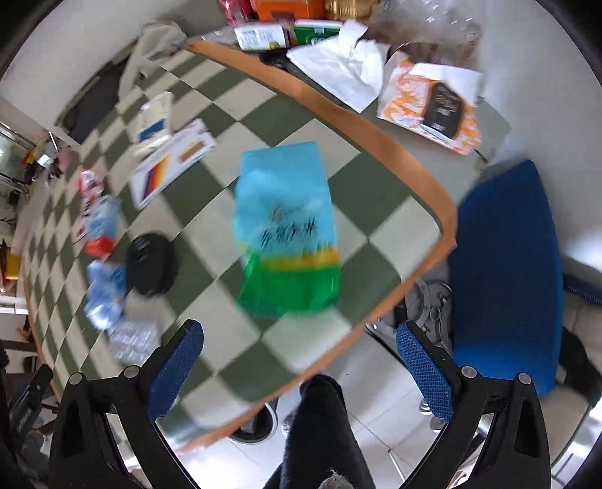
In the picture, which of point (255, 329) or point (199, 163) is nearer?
point (255, 329)

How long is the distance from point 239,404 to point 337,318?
15.9 centimetres

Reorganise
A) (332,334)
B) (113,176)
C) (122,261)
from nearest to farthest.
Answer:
(332,334), (122,261), (113,176)

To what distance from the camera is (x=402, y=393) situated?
0.86 m

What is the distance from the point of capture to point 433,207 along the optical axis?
242 mm

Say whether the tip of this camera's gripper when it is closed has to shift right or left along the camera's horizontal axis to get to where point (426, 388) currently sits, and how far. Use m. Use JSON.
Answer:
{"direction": "right", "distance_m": 0.051}

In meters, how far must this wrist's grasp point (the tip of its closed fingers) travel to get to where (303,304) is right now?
0.07

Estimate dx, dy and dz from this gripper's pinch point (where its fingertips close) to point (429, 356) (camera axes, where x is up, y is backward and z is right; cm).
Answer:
(-0.4, 5.2, 5.1)

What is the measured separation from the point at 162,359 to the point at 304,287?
0.14 m

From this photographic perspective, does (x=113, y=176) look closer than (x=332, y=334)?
No

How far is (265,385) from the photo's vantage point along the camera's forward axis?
0.23 metres

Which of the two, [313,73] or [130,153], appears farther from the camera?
[130,153]

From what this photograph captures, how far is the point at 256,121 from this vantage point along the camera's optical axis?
28.6 centimetres

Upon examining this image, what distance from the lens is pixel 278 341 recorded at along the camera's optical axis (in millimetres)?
236

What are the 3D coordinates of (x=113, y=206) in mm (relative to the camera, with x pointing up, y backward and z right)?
(77, -272, -293)

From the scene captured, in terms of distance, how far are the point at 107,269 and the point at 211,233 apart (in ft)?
0.59

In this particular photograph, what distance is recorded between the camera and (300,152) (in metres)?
0.23

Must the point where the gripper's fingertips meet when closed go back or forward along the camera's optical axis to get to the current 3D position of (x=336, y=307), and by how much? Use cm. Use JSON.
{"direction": "forward", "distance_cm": 10.7}

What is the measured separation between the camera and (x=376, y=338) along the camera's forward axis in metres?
0.52

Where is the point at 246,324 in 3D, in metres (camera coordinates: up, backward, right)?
(-0.075, -0.242, -0.058)

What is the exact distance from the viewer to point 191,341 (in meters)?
0.10

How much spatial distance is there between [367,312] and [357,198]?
0.13 meters

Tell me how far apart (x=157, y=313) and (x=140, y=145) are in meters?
0.27

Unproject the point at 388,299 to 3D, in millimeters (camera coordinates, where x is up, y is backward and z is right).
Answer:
(-54, -265, 108)

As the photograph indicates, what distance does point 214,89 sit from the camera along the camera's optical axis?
0.31 meters

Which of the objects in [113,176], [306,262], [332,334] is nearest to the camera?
[306,262]

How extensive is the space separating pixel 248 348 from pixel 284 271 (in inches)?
4.07
